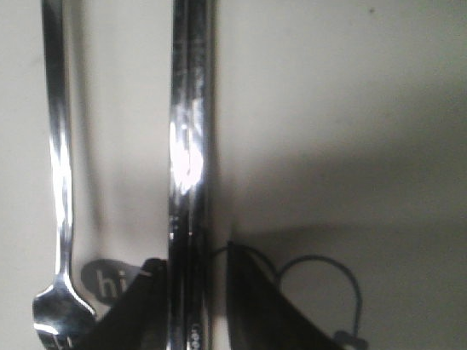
Is the fork at x=64, y=318 at a distance of less than 2 centimeters from the tips of the gripper fingers? Write 1 for yes and 0 for no. 0
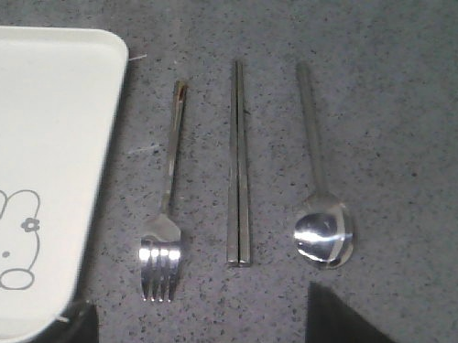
Is the spoon at a distance of less than 25 centimeters from the tips of the gripper fingers? Write 1 for yes and 0 for no. 1
